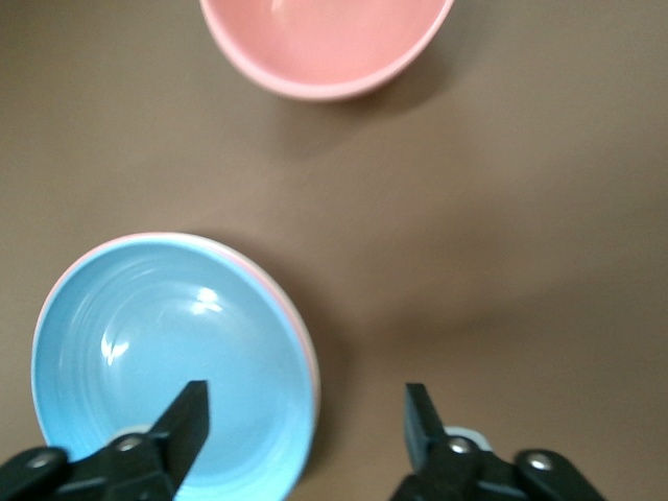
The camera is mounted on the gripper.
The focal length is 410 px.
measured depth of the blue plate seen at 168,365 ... 28.4 cm
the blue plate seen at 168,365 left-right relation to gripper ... left
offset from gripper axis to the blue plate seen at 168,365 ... 10.7 cm to the left, then 3.4 cm down
